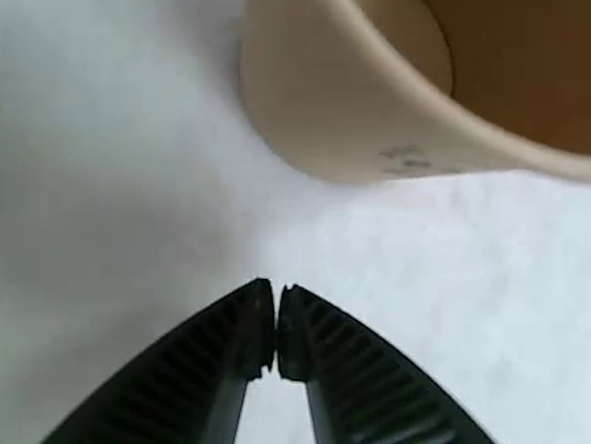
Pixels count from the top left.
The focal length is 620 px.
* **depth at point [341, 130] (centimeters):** 9.9
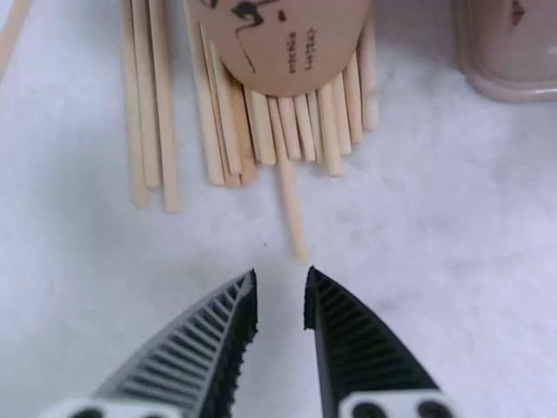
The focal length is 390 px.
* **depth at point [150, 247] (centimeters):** 19.8
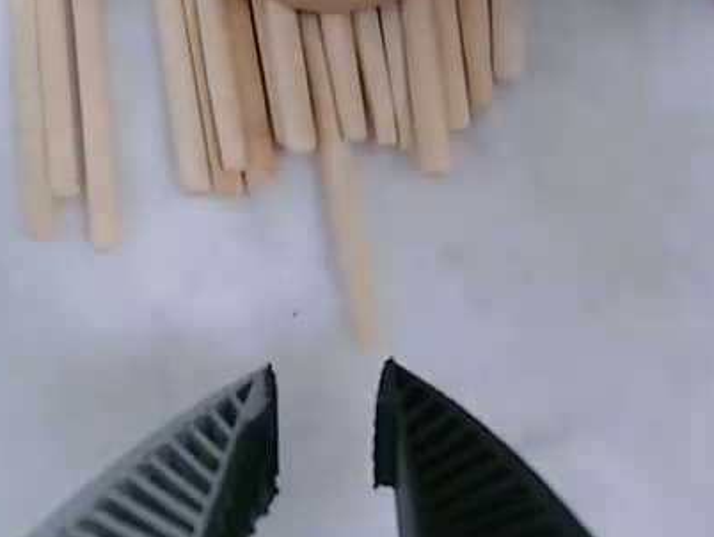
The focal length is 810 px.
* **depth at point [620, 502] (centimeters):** 18.8
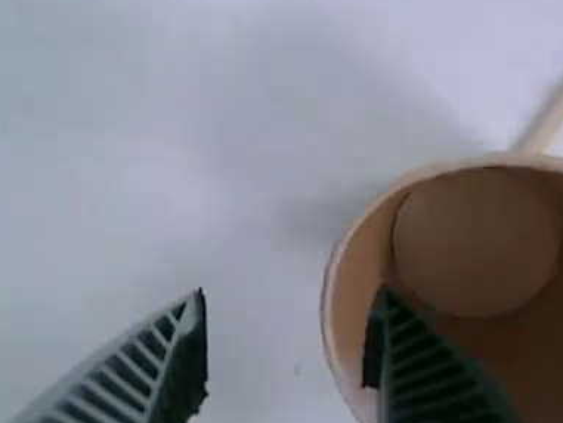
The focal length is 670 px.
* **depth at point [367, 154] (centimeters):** 22.5
